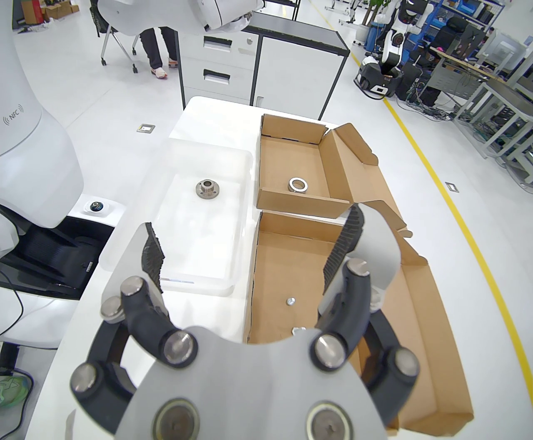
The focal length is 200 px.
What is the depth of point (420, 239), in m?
1.455
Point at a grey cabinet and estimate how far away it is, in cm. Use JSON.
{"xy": [266, 62], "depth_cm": 86.5}
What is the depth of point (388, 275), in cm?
8.5
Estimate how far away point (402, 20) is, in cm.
254.9
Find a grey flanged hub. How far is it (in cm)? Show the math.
Position in the image: (207, 187)
Edges: (195, 189), (219, 189)
Size in the image = 219 - 195 = 24 px
True size ≈ 5.4 cm
Depth = focal length · true size / size in the image = 200 · 5.4 / 24 = 45.0 cm
